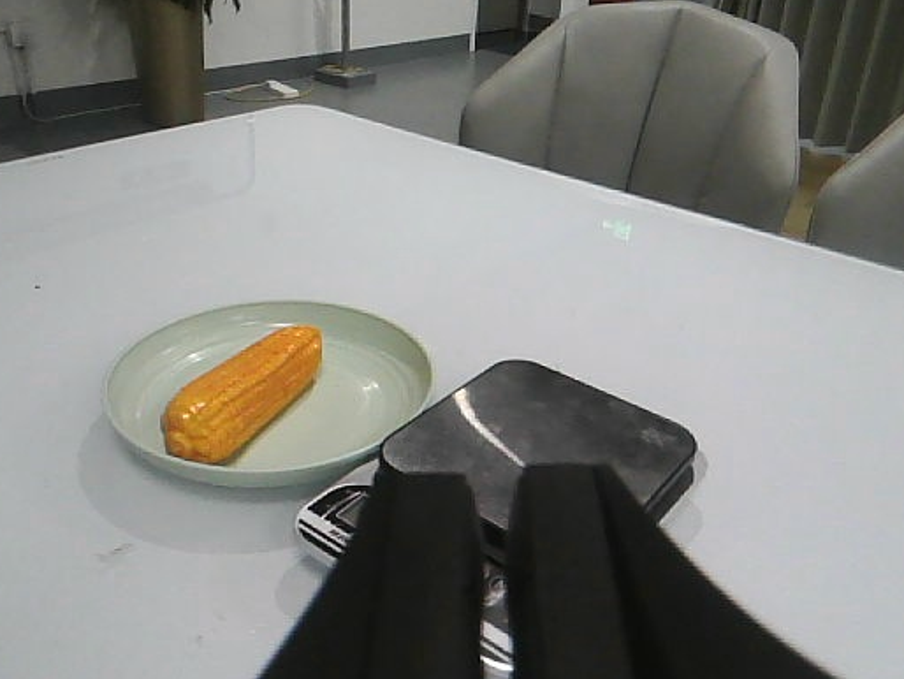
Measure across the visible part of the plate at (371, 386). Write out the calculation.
Physical size ≈ 19.0 cm
Edge pixels: (106, 394), (428, 394)
Apparent size = 428 - 106 = 322 px
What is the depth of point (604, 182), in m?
1.289
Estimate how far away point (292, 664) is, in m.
0.078
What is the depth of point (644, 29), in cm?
124.3
